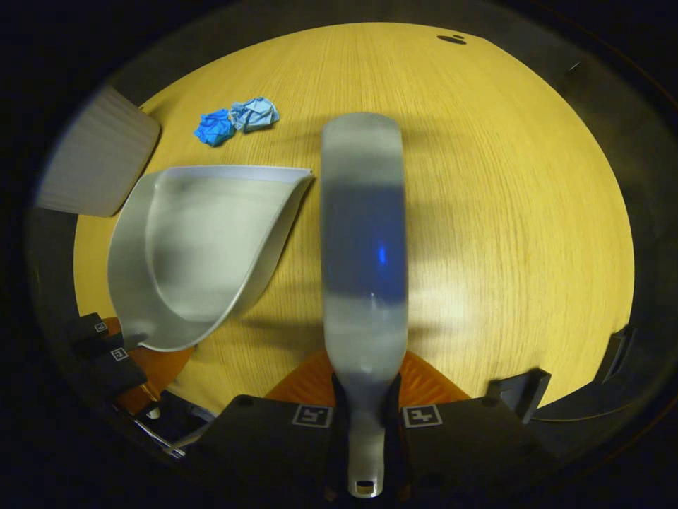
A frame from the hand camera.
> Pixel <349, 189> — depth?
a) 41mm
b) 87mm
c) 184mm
b)
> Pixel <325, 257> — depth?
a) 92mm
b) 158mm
a)
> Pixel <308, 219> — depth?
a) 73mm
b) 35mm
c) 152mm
c)
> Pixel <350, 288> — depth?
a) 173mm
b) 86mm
b)
